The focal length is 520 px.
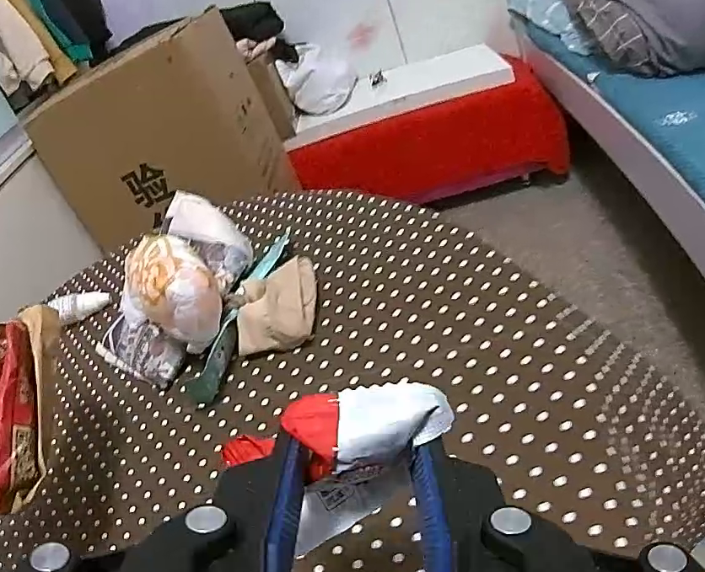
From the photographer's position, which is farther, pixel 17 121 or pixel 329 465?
pixel 17 121

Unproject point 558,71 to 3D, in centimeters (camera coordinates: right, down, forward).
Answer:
(55.2, -58.0, 123.5)

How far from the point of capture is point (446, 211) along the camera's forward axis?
1.576 m

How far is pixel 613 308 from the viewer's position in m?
1.080

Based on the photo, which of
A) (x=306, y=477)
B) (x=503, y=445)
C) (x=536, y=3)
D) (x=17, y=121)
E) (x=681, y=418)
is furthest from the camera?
(x=536, y=3)

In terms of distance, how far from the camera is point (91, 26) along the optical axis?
115.3cm

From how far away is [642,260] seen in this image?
115.1cm

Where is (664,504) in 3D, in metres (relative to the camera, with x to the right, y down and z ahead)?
(0.163, 0.114, 0.218)

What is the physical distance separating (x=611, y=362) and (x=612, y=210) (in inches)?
49.58

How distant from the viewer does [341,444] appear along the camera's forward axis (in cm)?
10.5

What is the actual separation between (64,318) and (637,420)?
431 millimetres

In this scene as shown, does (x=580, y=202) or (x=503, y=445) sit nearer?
(x=503, y=445)

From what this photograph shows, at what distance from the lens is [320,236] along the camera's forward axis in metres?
0.371

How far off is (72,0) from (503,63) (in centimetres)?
122.9

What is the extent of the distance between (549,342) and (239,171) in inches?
37.49

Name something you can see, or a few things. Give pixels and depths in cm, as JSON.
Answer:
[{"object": "round brown polka-dot table", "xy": [525, 364], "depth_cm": 23.1}, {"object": "crinkled red-and-silver foil wrapper", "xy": [374, 423], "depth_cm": 10.8}]

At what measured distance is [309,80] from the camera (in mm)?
1407

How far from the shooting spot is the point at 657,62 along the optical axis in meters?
0.909
